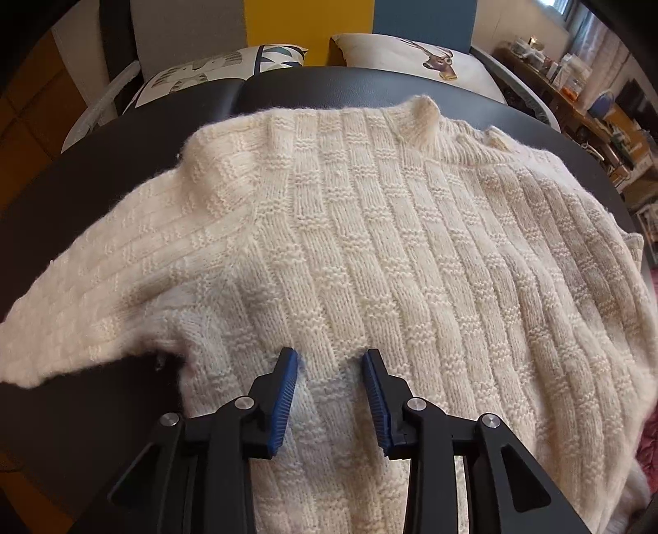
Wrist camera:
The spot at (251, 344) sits 0.12 m from the camera.
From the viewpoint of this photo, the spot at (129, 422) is 0.11 m away.
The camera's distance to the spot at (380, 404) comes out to 0.08 m.
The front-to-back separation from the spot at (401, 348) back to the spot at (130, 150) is 0.08 m.
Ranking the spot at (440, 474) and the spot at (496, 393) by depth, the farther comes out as the spot at (496, 393).
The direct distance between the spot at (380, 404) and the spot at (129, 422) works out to 0.16 m.
